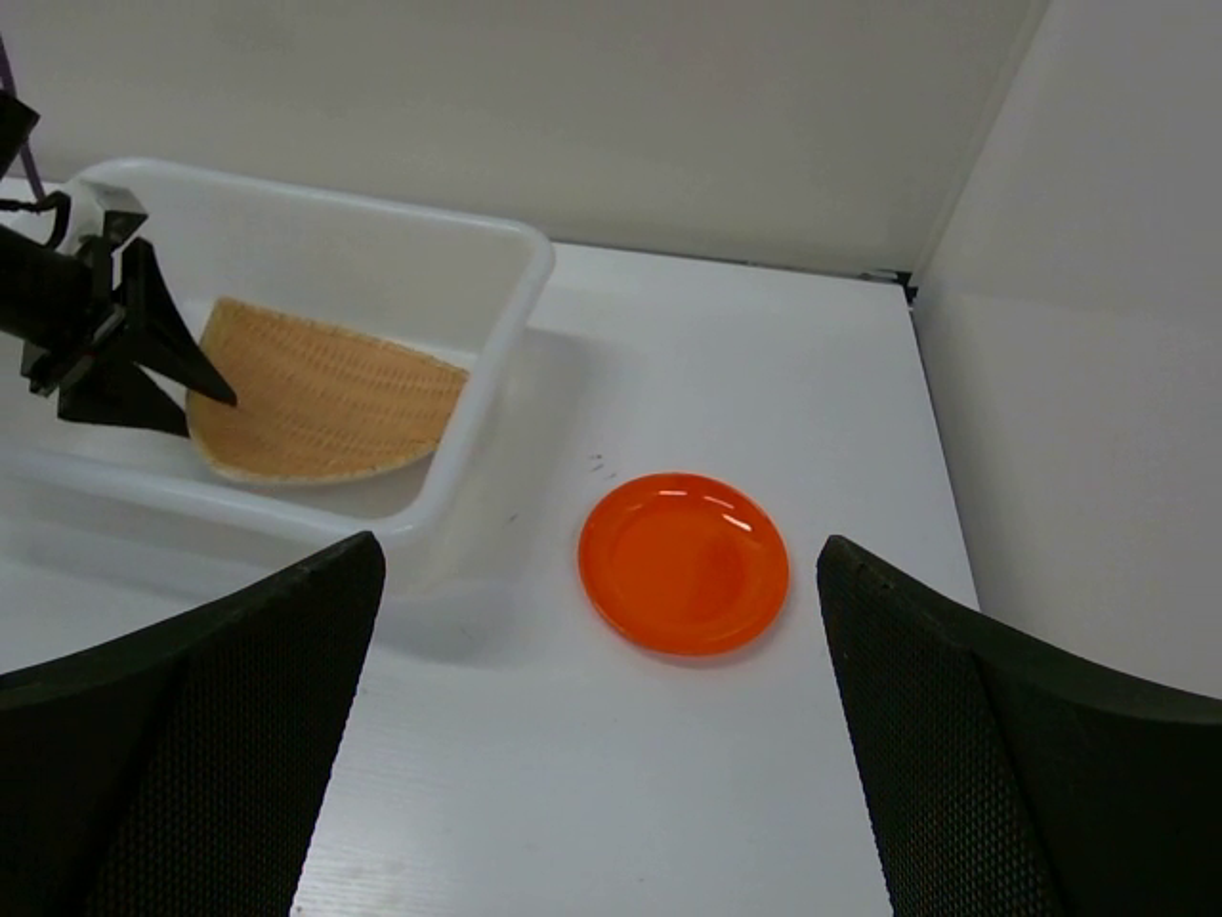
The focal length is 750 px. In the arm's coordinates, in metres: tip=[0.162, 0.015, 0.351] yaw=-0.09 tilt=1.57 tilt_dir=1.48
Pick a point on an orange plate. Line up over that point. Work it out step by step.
Orange plate: pixel (680, 558)
Where the gripper would land: (581, 886)
Gap right in the image ~ 0.063 m
Gap up in the image ~ 0.213 m
Image right, in the arm's axes = (cos(yaw), sin(yaw)) = (cos(-0.09), sin(-0.09)) = (0.996, -0.090)
Image up, in the arm's axes = (-sin(yaw), cos(yaw)) = (0.090, 0.996)
Move = gap right * image right + gap up * image up = 0.063 * (0.996, -0.090) + 0.213 * (0.090, 0.996) = (0.082, 0.206) m
New position = tip + move = (0.162, 0.015) + (0.082, 0.206) = (0.244, 0.221) m
Length of the move = sqrt(0.082**2 + 0.206**2) = 0.222 m
Lined up already (within 0.02 m)? 0.222 >= 0.02, so no
